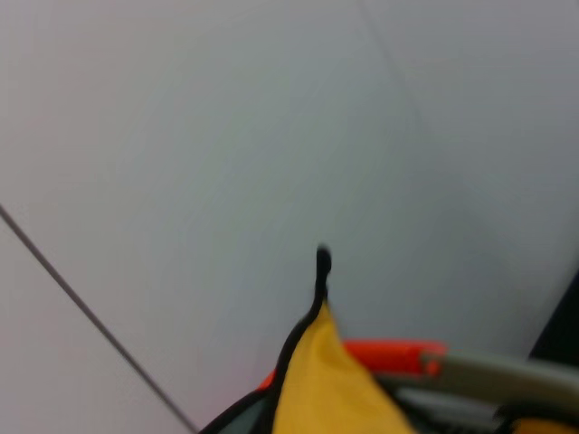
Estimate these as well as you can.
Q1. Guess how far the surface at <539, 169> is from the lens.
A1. The surface at <539, 169> sits about 25.7 in away.

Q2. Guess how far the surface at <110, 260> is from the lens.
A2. The surface at <110, 260> sits about 15.2 in away.

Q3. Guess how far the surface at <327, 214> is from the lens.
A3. The surface at <327, 214> sits about 19.2 in away.

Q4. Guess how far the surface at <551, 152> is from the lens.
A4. The surface at <551, 152> sits about 26.3 in away.

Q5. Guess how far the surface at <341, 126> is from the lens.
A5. The surface at <341, 126> sits about 19.9 in away.

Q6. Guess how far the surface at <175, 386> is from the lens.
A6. The surface at <175, 386> sits about 15.8 in away.

